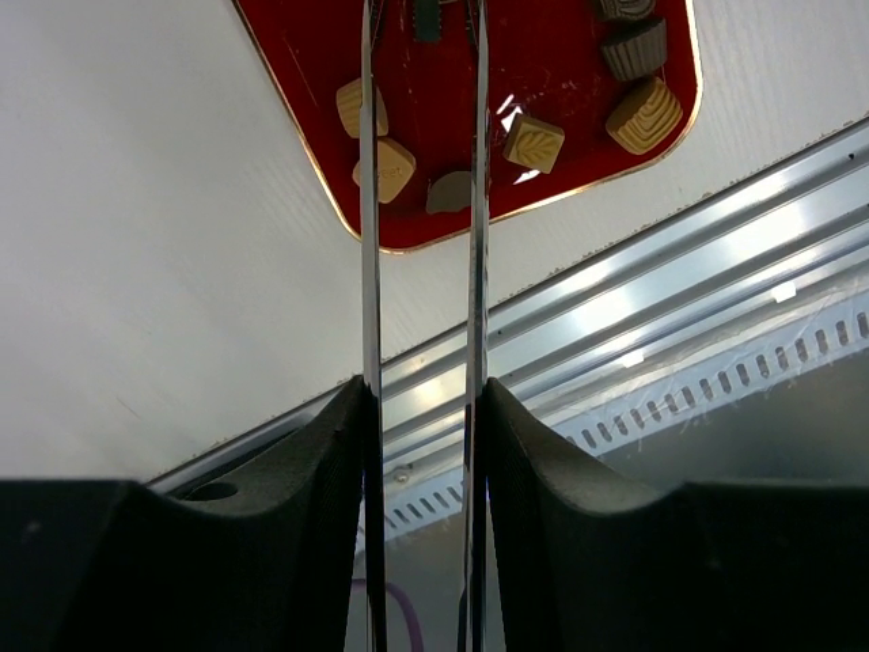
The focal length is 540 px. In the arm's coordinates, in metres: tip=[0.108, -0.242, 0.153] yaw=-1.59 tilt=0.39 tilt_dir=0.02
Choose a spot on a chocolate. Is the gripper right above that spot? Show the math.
Chocolate: at (634, 53)
Spot straight below the gripper: (430, 248)
Offset right in the image ≈ 0.083 m
Offset up in the image ≈ 0.086 m
Image right, in the arm's axes = (cos(yaw), sin(yaw)) = (cos(-1.59), sin(-1.59)) = (-0.019, -1.000)
Image up, in the arm's axes = (-sin(yaw), cos(yaw)) = (1.000, -0.019)
Move = offset right × image right + offset up × image up = 0.083 × (-0.019, -1.000) + 0.086 × (1.000, -0.019) = (0.084, -0.085) m
Goal = tip + move = (0.108, -0.242) + (0.084, -0.085) = (0.192, -0.327) m
Distance to move = √(0.084² + (-0.085)²) = 0.120 m
Lined up (within 0.02 m)? 0.120 ≥ 0.02, so no
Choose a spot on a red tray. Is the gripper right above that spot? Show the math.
Red tray: at (547, 67)
Spot straight below the gripper: (430, 248)
Offset right in the image ≈ 0.051 m
Offset up in the image ≈ 0.079 m
Image right, in the arm's axes = (cos(yaw), sin(yaw)) = (cos(-1.59), sin(-1.59)) = (-0.019, -1.000)
Image up, in the arm's axes = (-sin(yaw), cos(yaw)) = (1.000, -0.019)
Move = offset right × image right + offset up × image up = 0.051 × (-0.019, -1.000) + 0.079 × (1.000, -0.019) = (0.078, -0.053) m
Goal = tip + move = (0.108, -0.242) + (0.078, -0.053) = (0.186, -0.295) m
Distance to move = √(0.078² + (-0.053)²) = 0.094 m
Lined up (within 0.02 m)? 0.094 ≥ 0.02, so no
